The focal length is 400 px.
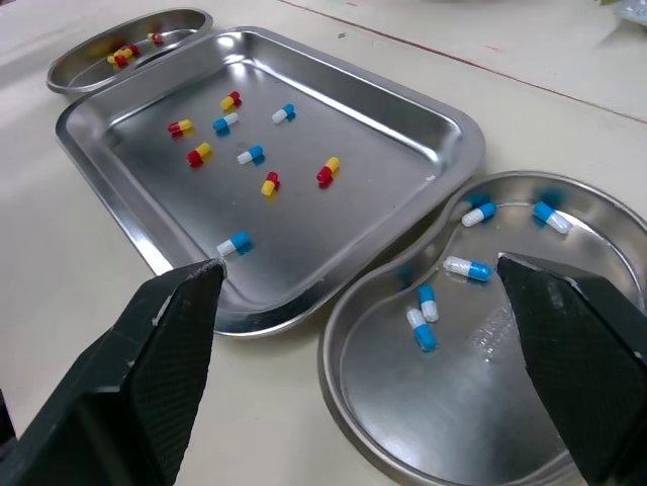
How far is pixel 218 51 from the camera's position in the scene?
388 mm

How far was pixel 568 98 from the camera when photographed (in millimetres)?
281

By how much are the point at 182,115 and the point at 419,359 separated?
290 mm

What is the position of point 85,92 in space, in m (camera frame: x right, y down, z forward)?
(-0.223, -0.142, 0.363)

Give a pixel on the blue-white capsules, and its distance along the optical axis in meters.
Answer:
[425,303], 0.191 meters

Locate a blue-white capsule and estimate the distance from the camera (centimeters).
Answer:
[233, 244], 23.8 centimeters

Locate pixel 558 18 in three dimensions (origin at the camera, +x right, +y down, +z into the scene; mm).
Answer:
(215, -207, 355)

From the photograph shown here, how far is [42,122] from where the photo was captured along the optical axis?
36.8 cm

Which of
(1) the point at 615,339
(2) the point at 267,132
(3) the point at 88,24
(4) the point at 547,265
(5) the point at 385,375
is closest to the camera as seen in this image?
(1) the point at 615,339

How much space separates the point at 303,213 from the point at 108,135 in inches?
8.28

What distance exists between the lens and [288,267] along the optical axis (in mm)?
223

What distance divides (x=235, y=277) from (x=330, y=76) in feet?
0.632

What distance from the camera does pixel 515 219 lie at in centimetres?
21.9

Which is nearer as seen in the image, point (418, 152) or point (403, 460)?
point (403, 460)

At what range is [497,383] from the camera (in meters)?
0.168

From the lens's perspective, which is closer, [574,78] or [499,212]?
[499,212]

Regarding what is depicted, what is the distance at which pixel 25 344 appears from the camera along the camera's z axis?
21.2cm

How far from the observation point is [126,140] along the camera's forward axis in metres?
0.335

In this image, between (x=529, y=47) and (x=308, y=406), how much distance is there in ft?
1.121
